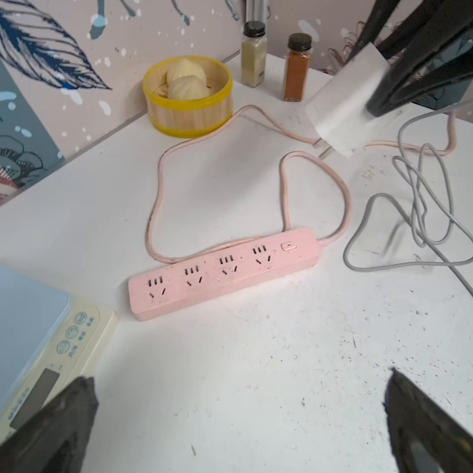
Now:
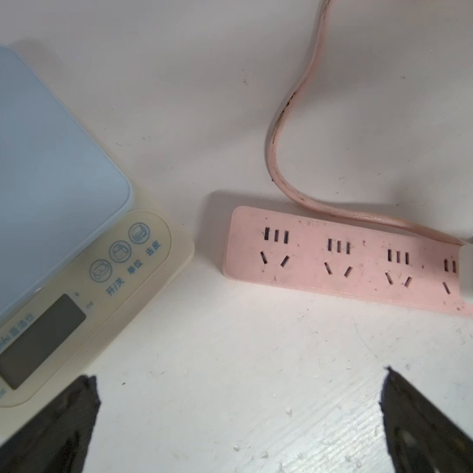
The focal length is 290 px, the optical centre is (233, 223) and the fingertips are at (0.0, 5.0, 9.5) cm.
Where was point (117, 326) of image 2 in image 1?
[78, 371]
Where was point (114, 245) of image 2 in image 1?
[67, 330]
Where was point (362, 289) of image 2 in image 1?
[211, 284]
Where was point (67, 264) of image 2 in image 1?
[43, 351]
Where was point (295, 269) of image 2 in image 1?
[170, 292]
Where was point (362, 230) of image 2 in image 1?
[203, 256]
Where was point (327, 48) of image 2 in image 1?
[166, 183]
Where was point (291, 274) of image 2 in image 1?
[169, 296]
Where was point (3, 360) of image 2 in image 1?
[15, 420]
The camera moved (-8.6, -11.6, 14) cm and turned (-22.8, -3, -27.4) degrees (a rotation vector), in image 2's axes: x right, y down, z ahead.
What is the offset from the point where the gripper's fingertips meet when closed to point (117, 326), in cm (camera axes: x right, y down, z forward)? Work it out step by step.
Match in image 1: (78, 371)
Lens distortion: small
With the camera's turn undone = (78, 371) rotated by (22.8, 3, 27.4) degrees = (86, 173)
Parallax in y = 173 - 326 = -153 px
Pixels from centre = 173 - 223 = -50 px
Depth = (focal length * move down - pixels from centre * move ahead) / parallax = (290 * (-11.6) - (-50) * 14) / (-153) = (-3364 - (-700)) / (-153) = -2664 / (-153) = 17.4 cm
Right of the camera ~ -6.9 cm
Down from the camera ~ 5.8 cm
From the fingertips = (right, down, depth) - fingertips = (-6.9, 5.8, 17.4) - (0.0, 5.0, 9.5) = (-6.9, 0.8, 7.9) cm
Between the fingers? no
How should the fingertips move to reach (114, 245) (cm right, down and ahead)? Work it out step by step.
Match in image 1: (67, 330)
Lens distortion: small, but non-square pixels can throw off triangulation
Depth ~ 17.4 cm
Right of the camera = (x - centre x) * depth / focal length = (114 - 233) * 17.4 / 290 = -7.1 cm
Down from the camera = (y - centre y) * depth / focal length = (245 - 223) * 17.4 / 290 = 1.3 cm
From the fingertips = (right, down, depth) - fingertips = (-7.1, 1.3, 17.4) - (0.0, 5.0, 9.5) = (-7.1, -3.7, 7.9) cm
Between the fingers? no
